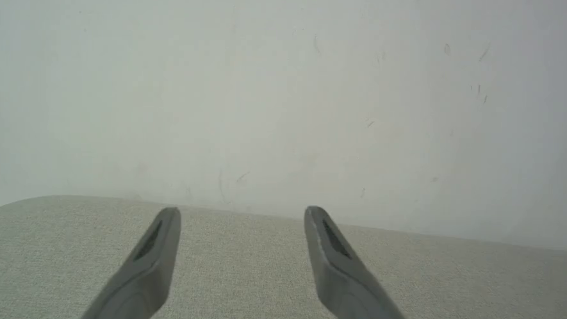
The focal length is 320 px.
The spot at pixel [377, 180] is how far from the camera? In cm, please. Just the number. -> 60
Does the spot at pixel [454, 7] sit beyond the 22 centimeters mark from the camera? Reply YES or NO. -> YES
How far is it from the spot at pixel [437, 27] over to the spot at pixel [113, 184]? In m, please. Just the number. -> 0.59
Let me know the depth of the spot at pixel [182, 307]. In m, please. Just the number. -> 0.25
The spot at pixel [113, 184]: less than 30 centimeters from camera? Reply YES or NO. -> NO
